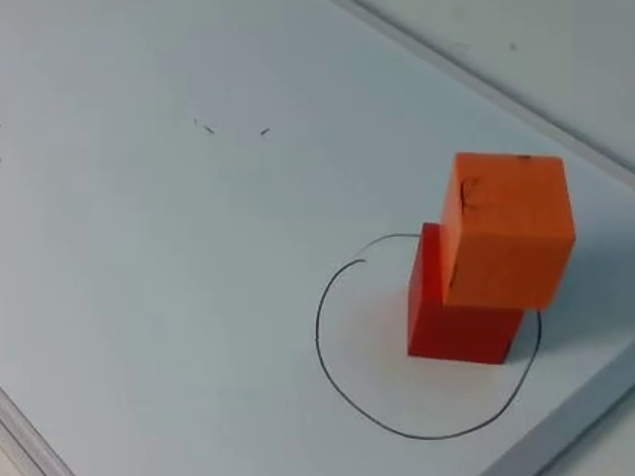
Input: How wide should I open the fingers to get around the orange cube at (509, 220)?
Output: approximately 58 millimetres
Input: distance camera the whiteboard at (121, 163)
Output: approximately 574 millimetres
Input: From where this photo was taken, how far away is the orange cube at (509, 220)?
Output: approximately 405 millimetres
